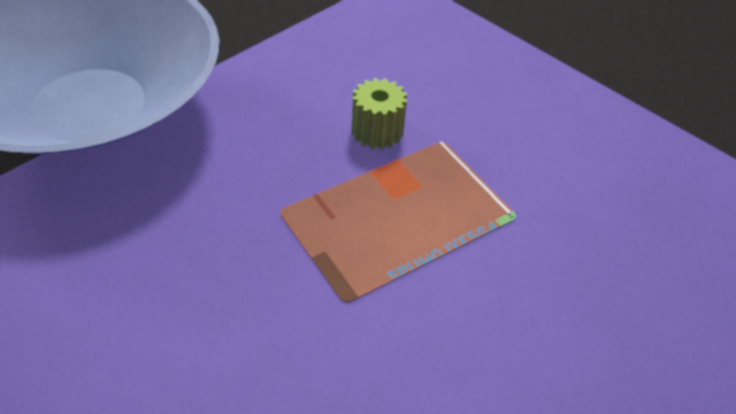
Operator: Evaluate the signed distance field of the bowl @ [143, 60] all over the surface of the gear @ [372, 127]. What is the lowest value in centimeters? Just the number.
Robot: 6.1
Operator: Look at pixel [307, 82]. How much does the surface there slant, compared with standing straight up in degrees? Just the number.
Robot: 90
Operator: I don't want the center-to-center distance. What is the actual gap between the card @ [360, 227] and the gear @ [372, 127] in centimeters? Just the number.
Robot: 0.8
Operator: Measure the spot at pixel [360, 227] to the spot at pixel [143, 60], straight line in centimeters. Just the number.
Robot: 14.1
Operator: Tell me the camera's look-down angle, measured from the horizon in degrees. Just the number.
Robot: 49
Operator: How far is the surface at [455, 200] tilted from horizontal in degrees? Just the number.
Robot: 0
